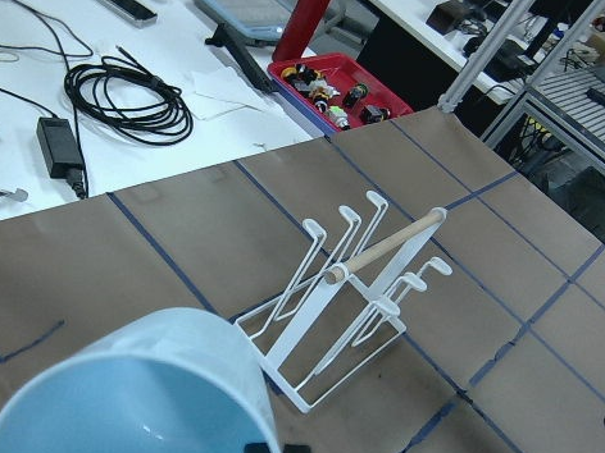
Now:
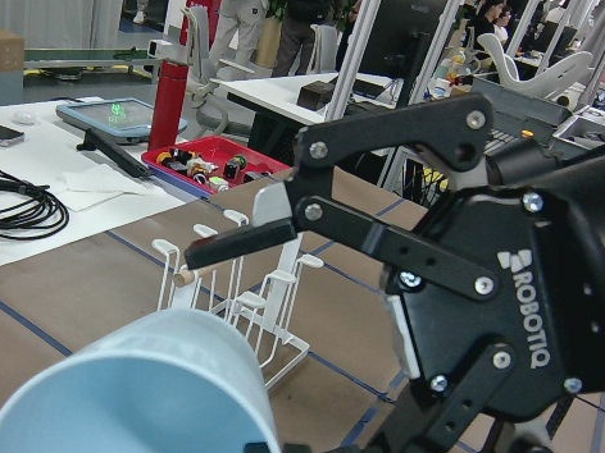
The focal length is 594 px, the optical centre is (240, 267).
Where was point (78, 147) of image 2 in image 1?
[207, 41]
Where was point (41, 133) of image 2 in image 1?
[173, 16]
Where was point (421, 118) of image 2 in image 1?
moved
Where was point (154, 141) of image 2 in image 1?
[282, 50]
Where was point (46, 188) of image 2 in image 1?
[176, 90]
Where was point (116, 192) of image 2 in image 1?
[237, 104]
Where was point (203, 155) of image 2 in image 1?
[326, 76]
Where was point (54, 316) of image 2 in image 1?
[185, 250]
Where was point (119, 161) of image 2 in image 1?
[245, 67]
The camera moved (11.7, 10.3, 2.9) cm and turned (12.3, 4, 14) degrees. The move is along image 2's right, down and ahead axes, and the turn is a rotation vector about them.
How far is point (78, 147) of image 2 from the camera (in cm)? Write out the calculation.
In image 1: (207, 41)
Lens distortion: small
With the camera's turn undone = (207, 41) rotated by (-12.3, -4, -14) degrees = (132, 194)
Disparity in x = 132 - 78 = 54 px
Pixels from centre = 132 - 240 = -108 px
Depth = (focal length * move right - pixels from centre * move ahead) / disparity = (594 * 11.7 - (-108) * 2.9) / 54 = (6949.8 - (-313.2)) / 54 = 7263 / 54 = 134.5 cm
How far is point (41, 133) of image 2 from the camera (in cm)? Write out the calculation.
In image 1: (173, 16)
Lens distortion: small
With the camera's turn undone = (173, 16) rotated by (-12.3, -4, -14) degrees = (95, 179)
Disparity in x = 95 - 41 = 54 px
Pixels from centre = 95 - 240 = -145 px
Depth = (focal length * move right - pixels from centre * move ahead) / disparity = (594 * 11.7 - (-145) * 2.9) / 54 = (6949.8 - (-420.5)) / 54 = 7370.3 / 54 = 136.5 cm
